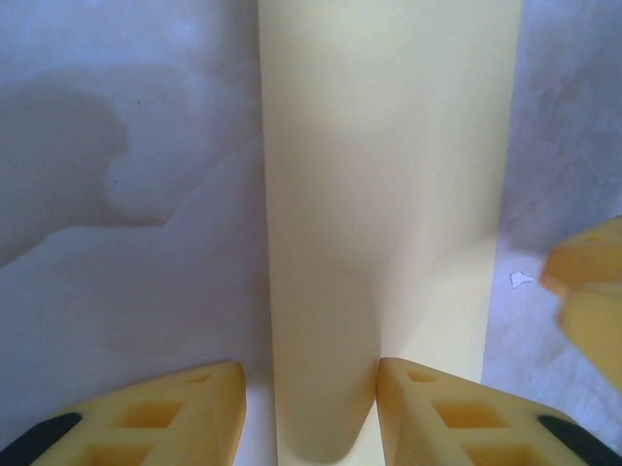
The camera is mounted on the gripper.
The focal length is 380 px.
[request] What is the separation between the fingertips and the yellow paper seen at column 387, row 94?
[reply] 72 millimetres
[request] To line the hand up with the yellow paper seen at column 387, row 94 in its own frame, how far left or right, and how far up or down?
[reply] 19 millimetres to the right and 62 millimetres up
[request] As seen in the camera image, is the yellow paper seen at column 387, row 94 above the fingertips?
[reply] yes
